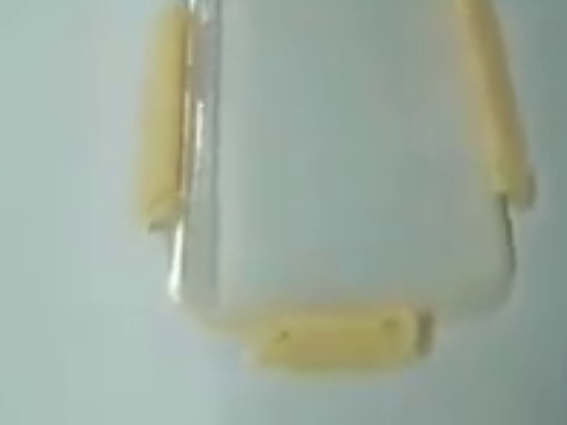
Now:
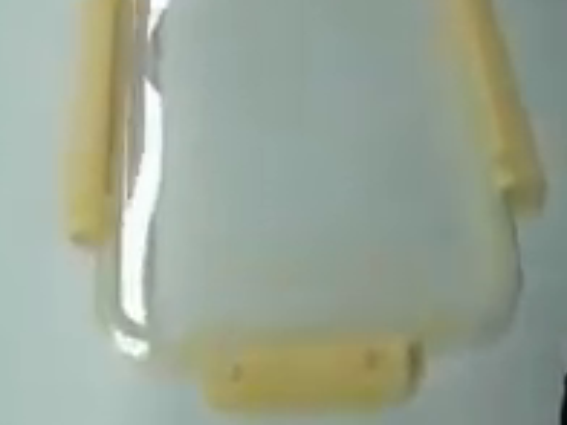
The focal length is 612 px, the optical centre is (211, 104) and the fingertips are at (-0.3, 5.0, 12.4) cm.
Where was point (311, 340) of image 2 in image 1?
[342, 311]
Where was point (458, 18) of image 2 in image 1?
[469, 52]
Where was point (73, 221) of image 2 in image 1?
[147, 211]
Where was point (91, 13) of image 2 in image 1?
[158, 35]
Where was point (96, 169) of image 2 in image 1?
[169, 168]
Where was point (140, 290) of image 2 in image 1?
[201, 268]
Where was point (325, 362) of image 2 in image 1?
[354, 330]
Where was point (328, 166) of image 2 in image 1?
[357, 170]
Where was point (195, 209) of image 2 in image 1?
[247, 203]
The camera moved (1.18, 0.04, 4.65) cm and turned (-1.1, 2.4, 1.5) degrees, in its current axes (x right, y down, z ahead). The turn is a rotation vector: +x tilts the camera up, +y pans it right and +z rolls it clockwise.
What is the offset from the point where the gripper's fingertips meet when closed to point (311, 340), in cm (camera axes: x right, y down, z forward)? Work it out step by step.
Match in image 1: (342, 311)
Lens distortion: significant, but it mostly cancels in the depth
Corrected for the turn = (342, 311) rotated by (1.1, -2.4, -1.5) degrees = (320, 293)
Disparity in y = 293 - 340 = -47 px
Pixels from centre = 293 - 104 = 189 px
Depth = (focal length * move down - pixels from centre * move ahead) / disparity = (612 * 0.04 - 189 * 4.65) / (-47) = (24.48 - 878.85) / (-47) = -854.37 / (-47) = 18.2 cm
Right of the camera ≈ 3.2 cm
Down from the camera ≈ 7.5 cm
From the fingertips = (right, down, depth) - fingertips = (3.2, 7.5, 18.2) - (-0.3, 5.0, 12.4) = (3.5, 2.5, 5.8) cm
Between the fingers? no
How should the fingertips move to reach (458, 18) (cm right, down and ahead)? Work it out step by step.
Match in image 1: (469, 52)
Lens distortion: too large to triangulate
Depth by eye ≈ 21.5 cm
Right of the camera ≈ 9.3 cm
Down from the camera ≈ -3.2 cm
From the fingertips = (right, down, depth) - fingertips = (9.3, -3.2, 21.5) - (-0.3, 5.0, 12.4) = (9.6, -8.2, 9.1) cm
Between the fingers? no
